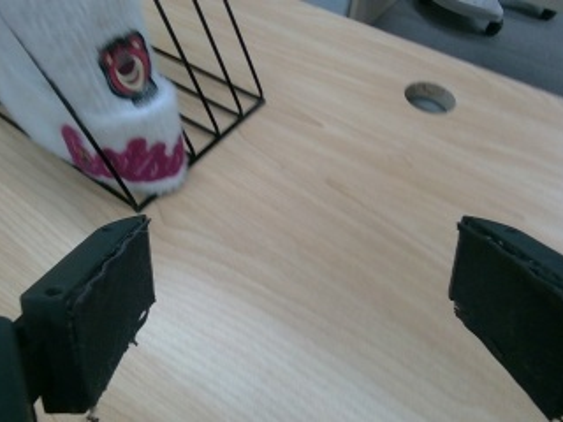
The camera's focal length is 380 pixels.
Input: Please tell me the depth of point 298,254 as seen from the camera.
Output: 26.3 centimeters.
Input: does point 328,192 sit closer to the lens than point 280,120 does
True or false?
Output: True.
Input: So which is further, point 247,227 or point 194,50?
Output: Point 194,50.
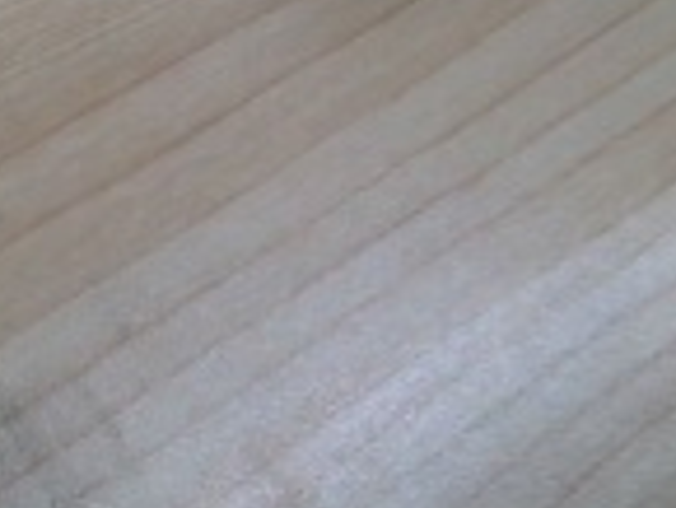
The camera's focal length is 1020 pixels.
Input: Please tell me the depth of point 603,295 as seen from the camera.
Output: 13.0 centimeters.
Input: does point 132,58 sit closer to the lens than point 435,487 does
True or false?
Output: False.
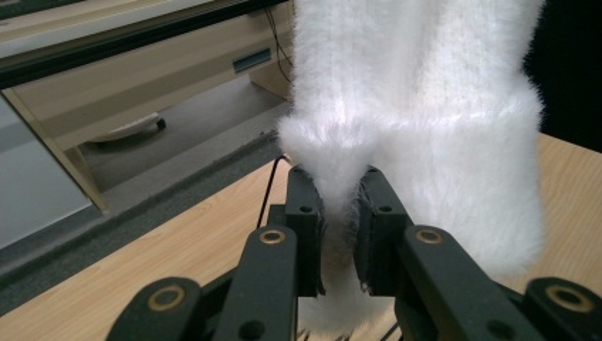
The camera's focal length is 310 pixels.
Input: Please tell me the depth of point 87,24 as seen from the camera.
Output: 98.2 centimeters.
Input: does point 277,50 sit closer to the lens than point 193,262 does
True or false?
Output: False.
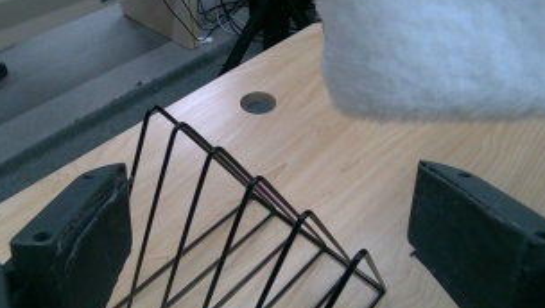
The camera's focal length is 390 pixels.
Input: Please tell me the depth of point 51,144 as seen from the camera.
Output: 129.1 centimeters.
Input: does point 250,253 sit closer to the lens than point 153,59 does
True or false?
Output: True.
